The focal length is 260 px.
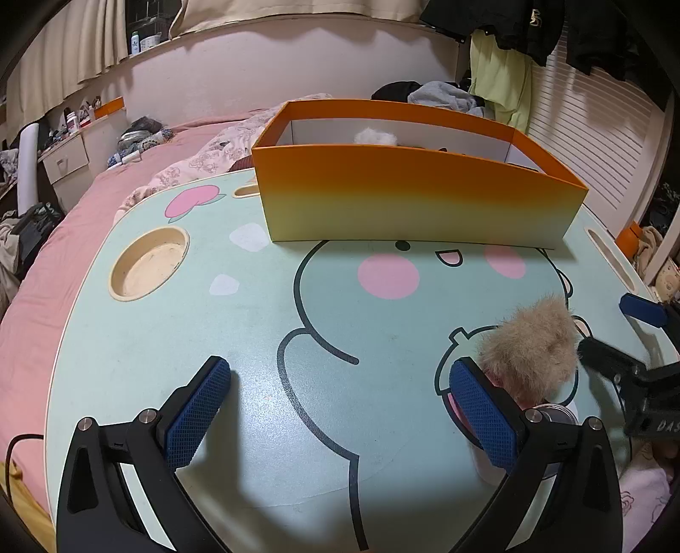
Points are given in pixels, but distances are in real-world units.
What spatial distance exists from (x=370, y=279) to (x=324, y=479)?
0.366 ft

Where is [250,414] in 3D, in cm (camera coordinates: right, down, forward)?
(-4.1, 6.0, 10.5)

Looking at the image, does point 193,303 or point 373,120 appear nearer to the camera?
point 193,303

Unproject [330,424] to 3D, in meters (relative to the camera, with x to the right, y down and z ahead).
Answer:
(-0.003, 0.062, 0.104)

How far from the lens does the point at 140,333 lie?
0.129 metres

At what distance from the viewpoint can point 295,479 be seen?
8.7 cm

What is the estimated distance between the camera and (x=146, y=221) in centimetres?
20.5

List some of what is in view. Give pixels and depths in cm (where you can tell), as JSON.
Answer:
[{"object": "mint cartoon table", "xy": [255, 332], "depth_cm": 13.3}, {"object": "tan fur pompom", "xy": [529, 351]}, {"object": "orange-to-yellow box", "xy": [417, 199], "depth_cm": 14.6}]

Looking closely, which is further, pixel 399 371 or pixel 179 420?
pixel 399 371

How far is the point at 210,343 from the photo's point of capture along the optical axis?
0.128 m

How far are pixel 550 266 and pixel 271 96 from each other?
140.5cm

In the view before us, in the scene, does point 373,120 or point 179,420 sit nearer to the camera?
point 179,420

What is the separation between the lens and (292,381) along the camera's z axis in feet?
0.384

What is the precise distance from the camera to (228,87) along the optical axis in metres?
0.975

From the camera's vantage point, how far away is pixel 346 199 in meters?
0.147

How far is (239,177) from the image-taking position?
0.794 ft

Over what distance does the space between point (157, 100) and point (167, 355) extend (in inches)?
63.10

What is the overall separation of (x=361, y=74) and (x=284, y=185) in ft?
4.401
